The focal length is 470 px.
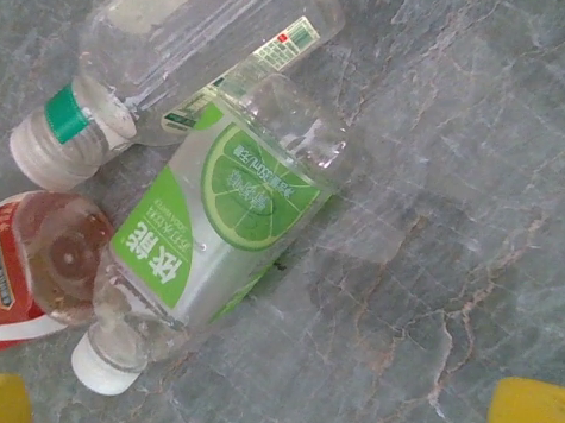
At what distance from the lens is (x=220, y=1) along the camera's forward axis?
17.7 centimetres

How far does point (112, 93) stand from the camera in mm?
192

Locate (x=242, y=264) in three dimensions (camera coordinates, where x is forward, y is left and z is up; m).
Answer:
(0.177, 0.016, -0.020)

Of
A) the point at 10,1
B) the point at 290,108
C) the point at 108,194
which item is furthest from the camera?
the point at 10,1

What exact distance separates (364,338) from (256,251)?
73mm

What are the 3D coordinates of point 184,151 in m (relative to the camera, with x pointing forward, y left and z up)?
(0.180, 0.038, 0.023)

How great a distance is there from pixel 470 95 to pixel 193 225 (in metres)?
0.128

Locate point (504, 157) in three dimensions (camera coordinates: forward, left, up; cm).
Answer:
(19.6, -9.1, 2.2)

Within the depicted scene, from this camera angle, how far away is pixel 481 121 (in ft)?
0.653

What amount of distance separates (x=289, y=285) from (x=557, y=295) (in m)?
0.111

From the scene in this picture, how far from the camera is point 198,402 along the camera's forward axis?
235 mm

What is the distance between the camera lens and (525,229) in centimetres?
19.3

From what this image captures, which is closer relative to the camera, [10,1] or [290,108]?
[290,108]

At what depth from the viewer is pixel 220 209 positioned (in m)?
0.171

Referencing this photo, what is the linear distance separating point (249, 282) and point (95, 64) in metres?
0.113

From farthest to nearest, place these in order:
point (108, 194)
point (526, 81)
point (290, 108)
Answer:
1. point (108, 194)
2. point (526, 81)
3. point (290, 108)

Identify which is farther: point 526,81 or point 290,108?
point 526,81

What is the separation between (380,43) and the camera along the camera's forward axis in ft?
0.694

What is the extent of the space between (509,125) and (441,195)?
0.127 feet

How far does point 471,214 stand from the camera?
0.654 feet

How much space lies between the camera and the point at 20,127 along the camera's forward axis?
8.53 inches

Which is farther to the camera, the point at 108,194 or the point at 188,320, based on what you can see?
the point at 108,194

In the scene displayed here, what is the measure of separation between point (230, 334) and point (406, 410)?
89 mm
